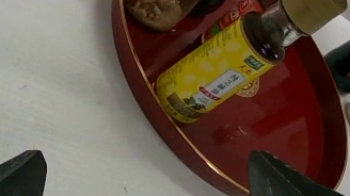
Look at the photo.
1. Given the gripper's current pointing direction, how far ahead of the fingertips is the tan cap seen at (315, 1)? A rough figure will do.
Approx. 10 cm
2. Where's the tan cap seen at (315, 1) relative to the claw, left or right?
Right
